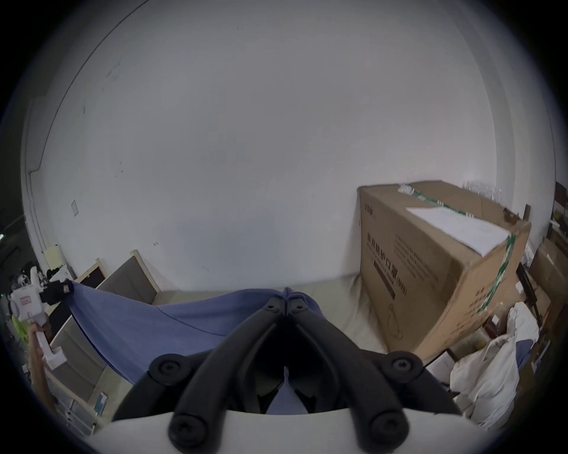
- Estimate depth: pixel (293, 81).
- 54.4 cm
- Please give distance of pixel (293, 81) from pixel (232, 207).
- 65.0 cm
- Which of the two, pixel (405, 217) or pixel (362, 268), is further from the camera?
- Pixel (362, 268)
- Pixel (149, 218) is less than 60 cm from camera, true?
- No
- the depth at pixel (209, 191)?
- 76.8 cm
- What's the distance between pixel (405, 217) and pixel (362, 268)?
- 55.0 cm
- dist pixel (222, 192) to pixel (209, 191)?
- 7.1 cm
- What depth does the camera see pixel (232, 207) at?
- 79.4 cm
